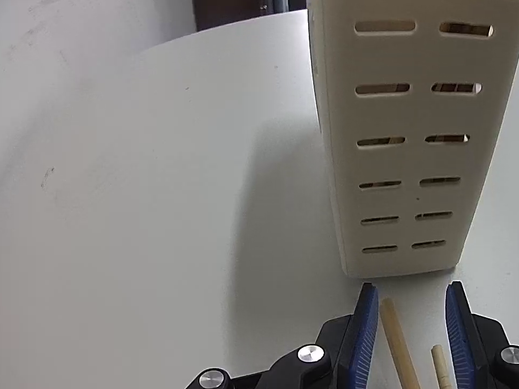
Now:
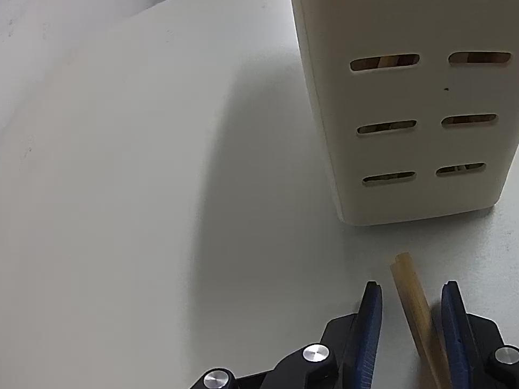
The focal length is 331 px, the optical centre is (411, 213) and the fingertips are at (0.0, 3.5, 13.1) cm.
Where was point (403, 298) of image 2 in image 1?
[387, 334]
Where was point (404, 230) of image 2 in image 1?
[391, 282]
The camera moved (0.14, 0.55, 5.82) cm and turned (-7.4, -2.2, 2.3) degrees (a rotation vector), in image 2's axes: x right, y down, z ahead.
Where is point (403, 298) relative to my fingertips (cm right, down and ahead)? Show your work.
Same point in image 1: (387, 334)
Lens distortion: too large to triangulate
Depth ≈ 11.9 cm
Right of the camera = (x − centre x) × depth ÷ focal length = (403 − 411) × 11.9 ÷ 331 = -0.3 cm
Down from the camera = (y − centre y) × depth ÷ focal length = (298 − 213) × 11.9 ÷ 331 = 3.1 cm
Offset = (right, down, depth) − fingertips = (-0.3, 3.1, 11.9) − (0.0, 3.5, 13.1) = (-0.3, -0.4, -1.2) cm
If I closed now, would that point be between the fingertips? yes
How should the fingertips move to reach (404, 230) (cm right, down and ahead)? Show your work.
Same point in image 1: (391, 282)
Lens distortion: small
With the camera's turn undone = (391, 282) rotated by (7.4, 2.2, -2.3) degrees = (406, 239)
Shift in y = 239 − 230 = 9 px, too small to triangulate
Depth ≈ 13.7 cm
Right of the camera = (x − centre x) × depth ÷ focal length = (404 − 411) × 13.7 ÷ 331 = -0.3 cm
Down from the camera = (y − centre y) × depth ÷ focal length = (230 − 213) × 13.7 ÷ 331 = 0.7 cm
Offset = (right, down, depth) − fingertips = (-0.3, 0.7, 13.7) − (0.0, 3.5, 13.1) = (-0.3, -2.8, 0.6) cm
If I closed now, would that point be between the fingertips? no
